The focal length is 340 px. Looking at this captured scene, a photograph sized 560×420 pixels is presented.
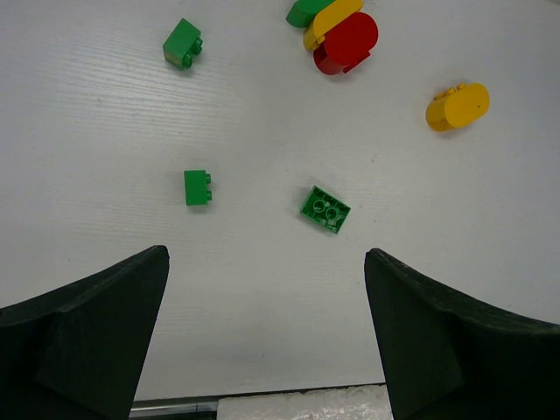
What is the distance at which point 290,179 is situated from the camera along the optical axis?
14.11 inches

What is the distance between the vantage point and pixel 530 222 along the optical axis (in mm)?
444

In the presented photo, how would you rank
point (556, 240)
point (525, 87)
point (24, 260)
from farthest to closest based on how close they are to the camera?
point (556, 240) → point (525, 87) → point (24, 260)

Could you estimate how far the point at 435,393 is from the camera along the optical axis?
8.3cm

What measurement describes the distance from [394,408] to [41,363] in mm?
102

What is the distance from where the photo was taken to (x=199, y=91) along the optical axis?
0.330 meters

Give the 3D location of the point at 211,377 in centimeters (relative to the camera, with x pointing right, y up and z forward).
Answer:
(-6.7, -16.8, 35.1)

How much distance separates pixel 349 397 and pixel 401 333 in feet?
1.110

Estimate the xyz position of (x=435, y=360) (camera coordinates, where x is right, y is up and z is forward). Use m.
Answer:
(0.039, -0.036, 0.083)

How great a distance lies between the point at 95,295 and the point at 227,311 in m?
0.271

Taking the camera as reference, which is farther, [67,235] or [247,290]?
[247,290]

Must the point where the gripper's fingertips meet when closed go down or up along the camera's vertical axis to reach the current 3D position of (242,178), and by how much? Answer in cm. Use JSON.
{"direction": "up", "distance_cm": 5.3}

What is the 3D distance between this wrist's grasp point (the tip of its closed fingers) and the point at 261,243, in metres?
0.206

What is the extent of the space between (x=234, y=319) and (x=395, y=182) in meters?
0.234

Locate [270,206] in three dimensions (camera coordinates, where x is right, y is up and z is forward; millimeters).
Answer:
(-6, 9, 355)

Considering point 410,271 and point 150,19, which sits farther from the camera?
point 150,19

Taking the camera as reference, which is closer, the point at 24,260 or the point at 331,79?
the point at 24,260

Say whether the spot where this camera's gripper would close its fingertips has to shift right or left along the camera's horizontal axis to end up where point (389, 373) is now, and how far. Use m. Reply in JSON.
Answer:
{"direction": "right", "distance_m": 0.044}

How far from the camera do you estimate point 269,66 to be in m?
0.345

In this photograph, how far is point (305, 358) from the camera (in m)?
0.376

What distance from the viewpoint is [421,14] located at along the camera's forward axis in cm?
38.5

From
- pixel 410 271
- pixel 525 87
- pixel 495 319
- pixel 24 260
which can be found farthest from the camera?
pixel 525 87

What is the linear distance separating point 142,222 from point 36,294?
0.112 meters

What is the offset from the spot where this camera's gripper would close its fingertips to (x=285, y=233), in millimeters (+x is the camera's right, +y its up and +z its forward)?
(15, -2, 211)

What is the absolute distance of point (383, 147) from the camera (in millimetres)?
383

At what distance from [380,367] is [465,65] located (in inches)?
14.73

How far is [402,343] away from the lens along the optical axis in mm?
103
